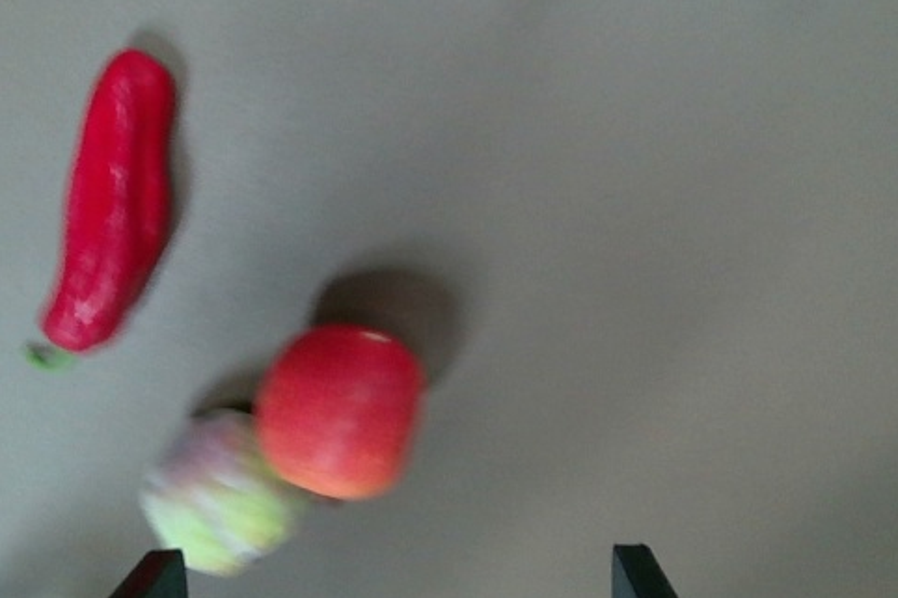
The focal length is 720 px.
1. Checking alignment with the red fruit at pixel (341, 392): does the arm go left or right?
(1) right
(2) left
2
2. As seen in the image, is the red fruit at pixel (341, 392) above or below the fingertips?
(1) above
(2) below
1
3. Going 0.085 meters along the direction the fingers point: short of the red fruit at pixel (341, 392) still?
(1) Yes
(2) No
1
